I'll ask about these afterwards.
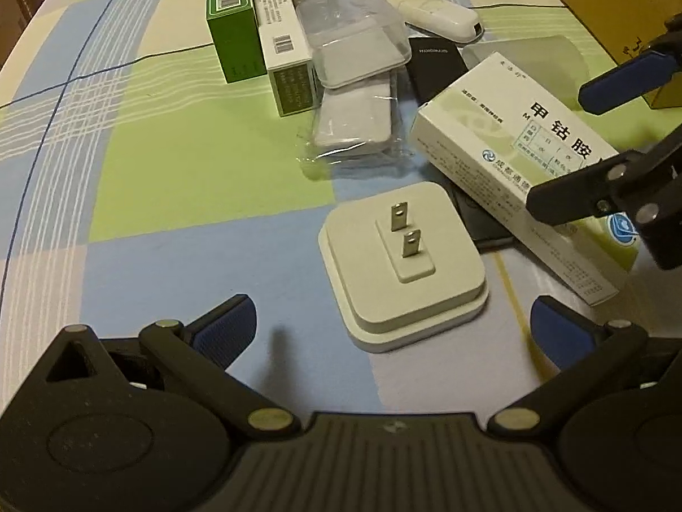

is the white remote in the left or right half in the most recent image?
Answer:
right
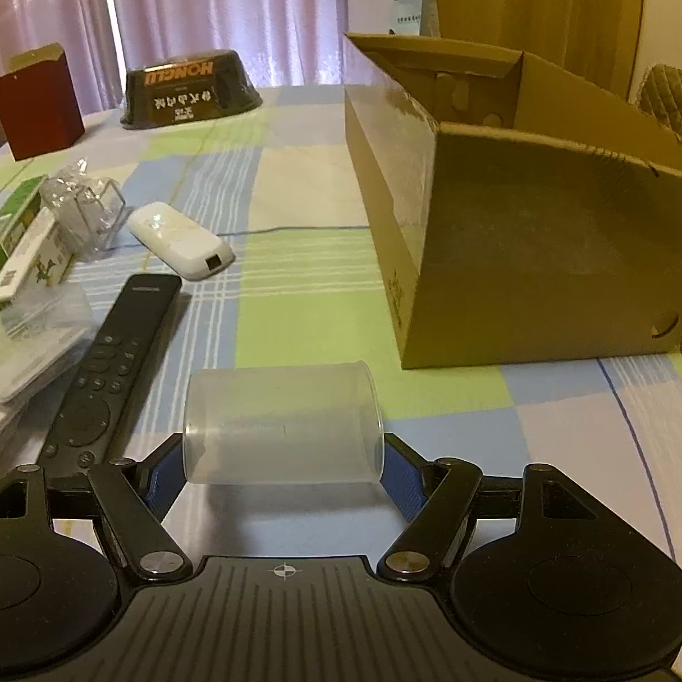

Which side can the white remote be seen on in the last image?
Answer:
left
